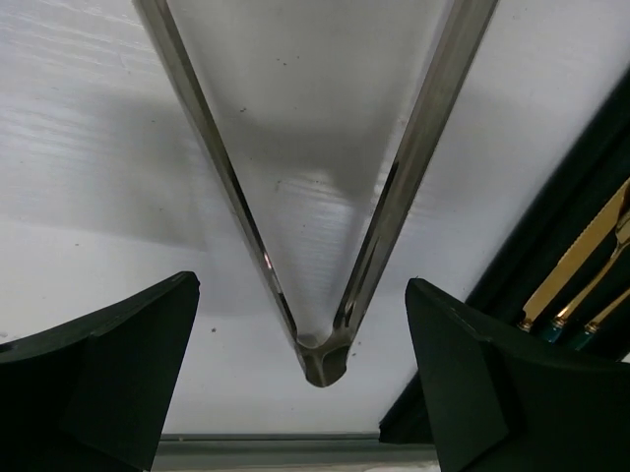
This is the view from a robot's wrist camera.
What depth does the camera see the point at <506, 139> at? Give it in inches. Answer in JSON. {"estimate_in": 6.0}
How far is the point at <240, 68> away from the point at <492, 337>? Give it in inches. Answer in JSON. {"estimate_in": 4.2}
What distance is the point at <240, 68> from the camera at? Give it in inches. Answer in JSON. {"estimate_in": 4.8}
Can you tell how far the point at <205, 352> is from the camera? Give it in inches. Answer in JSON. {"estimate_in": 7.9}
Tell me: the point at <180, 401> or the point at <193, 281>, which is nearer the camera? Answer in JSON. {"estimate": "point at <193, 281>"}
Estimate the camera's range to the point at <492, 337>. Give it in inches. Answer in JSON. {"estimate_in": 3.4}
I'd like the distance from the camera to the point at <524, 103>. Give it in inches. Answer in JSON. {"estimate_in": 5.7}
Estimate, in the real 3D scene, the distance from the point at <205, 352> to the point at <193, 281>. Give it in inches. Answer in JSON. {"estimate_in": 2.8}
